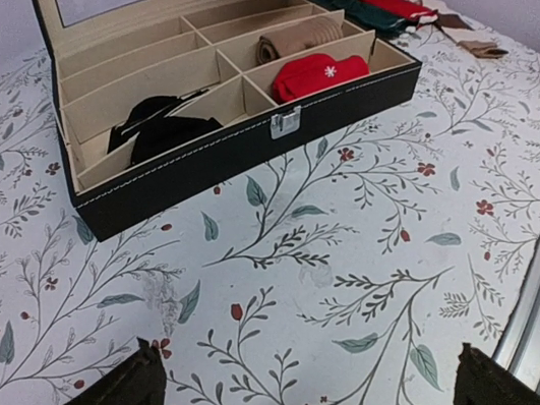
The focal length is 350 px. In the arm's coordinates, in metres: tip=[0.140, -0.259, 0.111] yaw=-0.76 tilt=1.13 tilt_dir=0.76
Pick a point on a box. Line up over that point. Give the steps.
Box: pixel (184, 41)
Where the gripper would land: (290, 402)
Offset right in the image ≈ -0.128 m
Offset up in the image ≈ 0.328 m
Image right, in the arm's axes = (cos(yaw), sin(yaw)) = (cos(-0.76), sin(-0.76)) = (0.725, -0.689)
Image up, in the arm's axes = (-sin(yaw), cos(yaw)) = (0.689, 0.725)
Move = offset right × image right + offset up × image up = -0.128 × (0.725, -0.689) + 0.328 × (0.689, 0.725) = (0.133, 0.326) m
New position = tip + move = (0.140, -0.259) + (0.133, 0.326) = (0.273, 0.067) m
Distance to move = √(0.133² + 0.326²) = 0.352 m
Lined up to begin with (within 0.02 m)? 0.352 ≥ 0.02, so no
